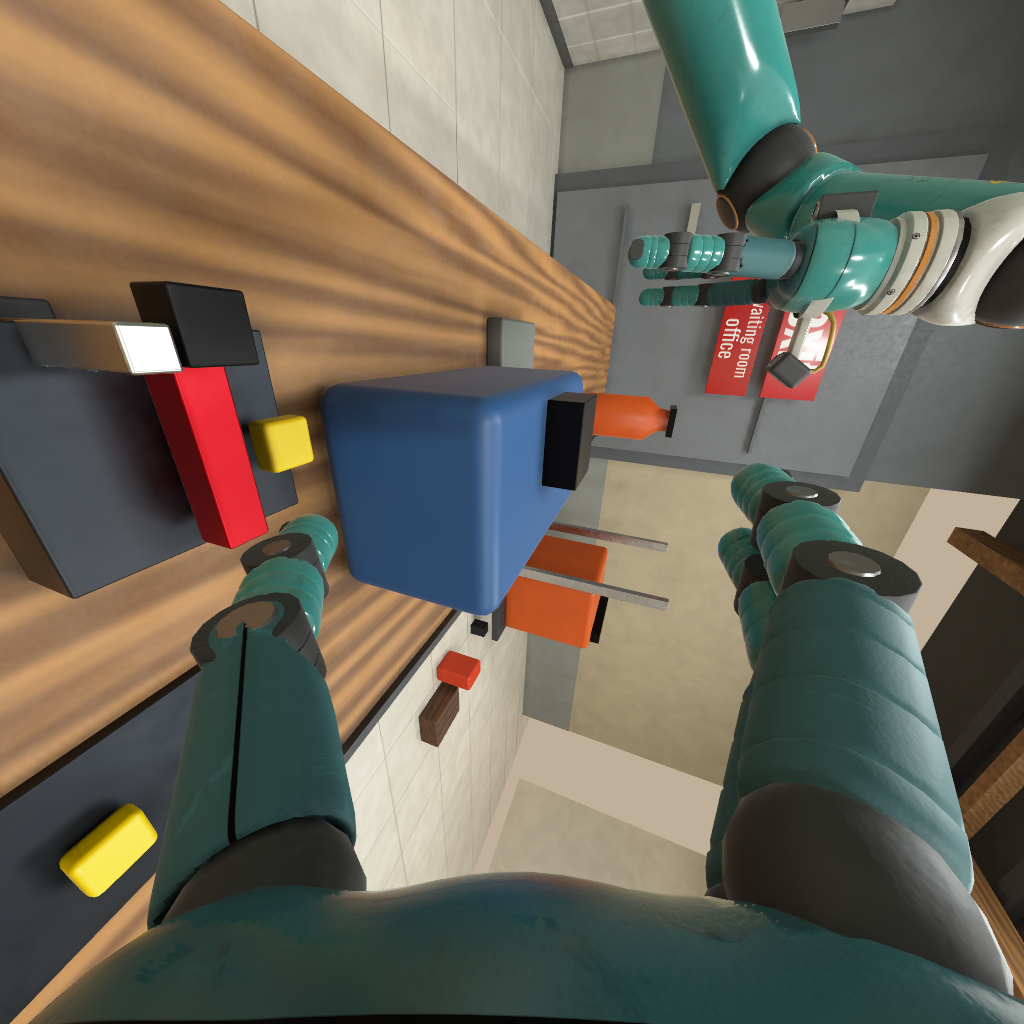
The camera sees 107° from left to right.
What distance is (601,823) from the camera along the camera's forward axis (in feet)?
22.979

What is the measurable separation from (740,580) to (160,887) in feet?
0.421

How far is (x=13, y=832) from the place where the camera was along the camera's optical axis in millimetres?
242

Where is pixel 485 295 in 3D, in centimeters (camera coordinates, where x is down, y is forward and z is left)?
(-43.0, 74.1, 5.3)

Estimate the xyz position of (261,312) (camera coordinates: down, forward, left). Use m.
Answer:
(-0.183, 0.342, 0.230)

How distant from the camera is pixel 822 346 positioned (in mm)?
3137

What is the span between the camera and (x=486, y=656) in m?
4.133

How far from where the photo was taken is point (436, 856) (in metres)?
3.747

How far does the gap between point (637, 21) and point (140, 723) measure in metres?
4.697

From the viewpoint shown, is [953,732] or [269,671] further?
[953,732]

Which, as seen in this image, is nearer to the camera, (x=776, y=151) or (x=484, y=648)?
(x=776, y=151)

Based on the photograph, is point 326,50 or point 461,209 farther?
point 326,50

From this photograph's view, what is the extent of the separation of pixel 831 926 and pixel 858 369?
4.550 meters

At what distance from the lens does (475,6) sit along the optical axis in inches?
77.52

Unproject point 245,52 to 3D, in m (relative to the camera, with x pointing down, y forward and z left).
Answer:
(-0.364, 0.296, 0.211)

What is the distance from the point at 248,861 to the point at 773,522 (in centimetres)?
10.8

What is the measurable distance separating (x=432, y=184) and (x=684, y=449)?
3.950 m

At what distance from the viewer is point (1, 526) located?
21.7 centimetres

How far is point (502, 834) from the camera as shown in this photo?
6.798 meters

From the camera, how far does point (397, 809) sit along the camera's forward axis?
2.758 m

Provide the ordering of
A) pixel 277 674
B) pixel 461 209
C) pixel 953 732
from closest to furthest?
pixel 277 674 → pixel 461 209 → pixel 953 732

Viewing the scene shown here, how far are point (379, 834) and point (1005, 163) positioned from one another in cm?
634.4

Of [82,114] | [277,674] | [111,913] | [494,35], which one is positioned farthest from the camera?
[494,35]
